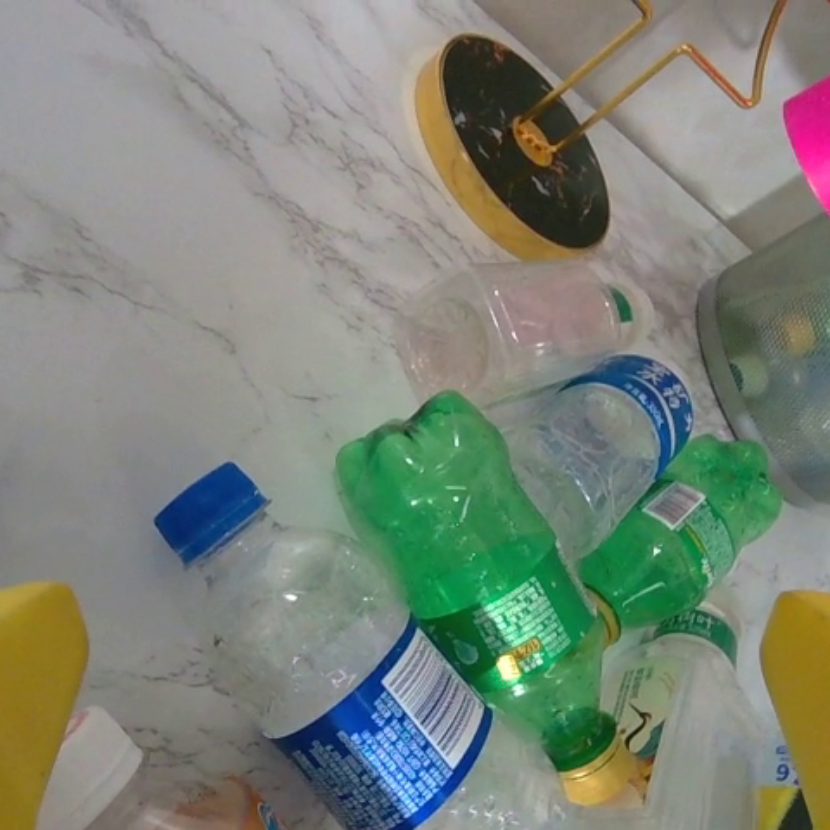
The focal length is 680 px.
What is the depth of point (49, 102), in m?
0.24
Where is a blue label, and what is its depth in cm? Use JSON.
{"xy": [389, 753], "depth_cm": 18.4}
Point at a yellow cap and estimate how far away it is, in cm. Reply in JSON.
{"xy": [604, 777], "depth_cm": 24.6}
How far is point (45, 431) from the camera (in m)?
0.20
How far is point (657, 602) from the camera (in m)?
0.31
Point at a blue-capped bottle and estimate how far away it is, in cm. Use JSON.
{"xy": [320, 649], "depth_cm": 18.4}
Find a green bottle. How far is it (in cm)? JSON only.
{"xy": [713, 502], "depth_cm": 32.9}
